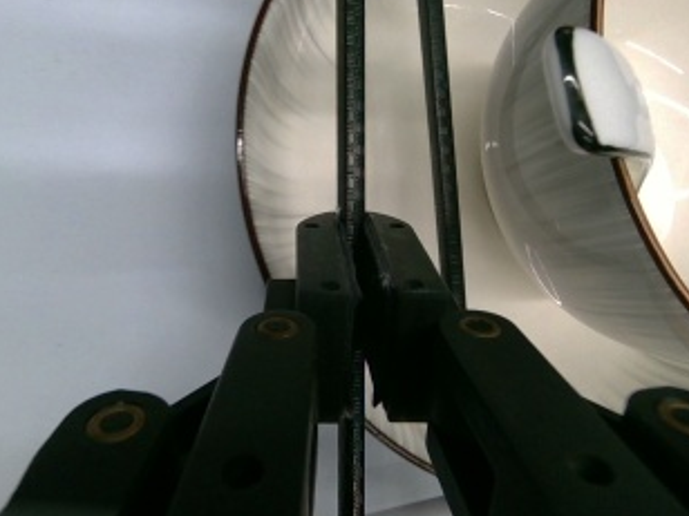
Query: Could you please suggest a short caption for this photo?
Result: Black gripper holding a dark stick over tableware
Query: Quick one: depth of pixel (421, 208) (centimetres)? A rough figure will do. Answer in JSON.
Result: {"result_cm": 15}
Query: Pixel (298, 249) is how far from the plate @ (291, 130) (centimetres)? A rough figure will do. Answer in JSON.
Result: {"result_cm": 5}
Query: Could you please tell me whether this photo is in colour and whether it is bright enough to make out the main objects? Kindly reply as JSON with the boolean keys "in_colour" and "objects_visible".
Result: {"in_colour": true, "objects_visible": true}
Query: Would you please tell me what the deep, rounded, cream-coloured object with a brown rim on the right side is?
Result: It appears to be a bowl.
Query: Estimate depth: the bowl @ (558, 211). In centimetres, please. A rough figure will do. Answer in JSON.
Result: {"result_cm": 10}
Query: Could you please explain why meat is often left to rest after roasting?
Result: Resting lets the juices settle back through the meat, so less is lost when it is carved.
